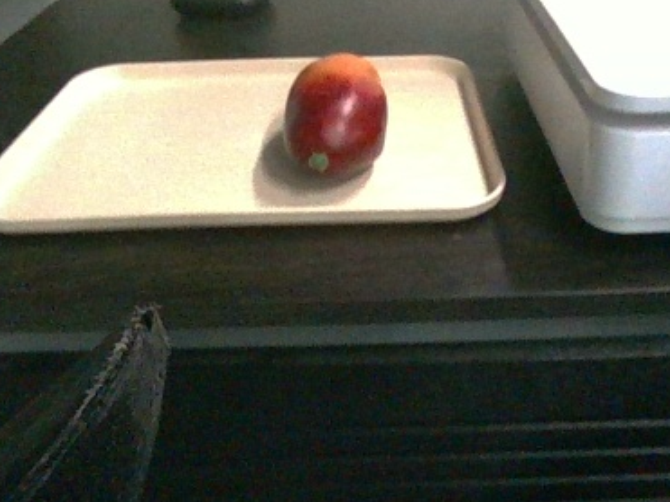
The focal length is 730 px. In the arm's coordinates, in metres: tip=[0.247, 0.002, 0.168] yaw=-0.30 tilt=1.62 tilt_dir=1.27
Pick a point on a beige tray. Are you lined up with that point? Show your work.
Beige tray: at (127, 152)
Spot straight below the gripper: below the picture
Error right in the picture ~ -0.182 m
Error up in the picture ~ 0.348 m
Picture right, in the arm's axes = (cos(yaw), sin(yaw)) = (cos(-0.30), sin(-0.30)) = (0.955, -0.296)
Picture up, in the arm's axes = (-sin(yaw), cos(yaw)) = (0.296, 0.955)
Move = error right * picture right + error up * picture up = -0.182 * (0.955, -0.296) + 0.348 * (0.296, 0.955) = (-0.071, 0.386) m
New position = tip + move = (0.247, 0.002) + (-0.071, 0.386) = (0.176, 0.388) m
Length of the move = sqrt((-0.071)**2 + 0.386**2) = 0.392 m
Lined up (within 0.02 m)? 0.392 >= 0.02, so no
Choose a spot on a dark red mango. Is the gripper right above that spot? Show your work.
Dark red mango: at (336, 114)
Spot straight below the gripper: below the picture
Error right in the picture ~ -0.040 m
Error up in the picture ~ 0.299 m
Picture right, in the arm's axes = (cos(yaw), sin(yaw)) = (cos(-0.30), sin(-0.30)) = (0.955, -0.296)
Picture up, in the arm's axes = (-sin(yaw), cos(yaw)) = (0.296, 0.955)
Move = error right * picture right + error up * picture up = -0.040 * (0.955, -0.296) + 0.299 * (0.296, 0.955) = (0.050, 0.297) m
New position = tip + move = (0.247, 0.002) + (0.050, 0.297) = (0.297, 0.299) m
Length of the move = sqrt(0.050**2 + 0.297**2) = 0.301 m
Lined up (within 0.02 m)? 0.301 >= 0.02, so no
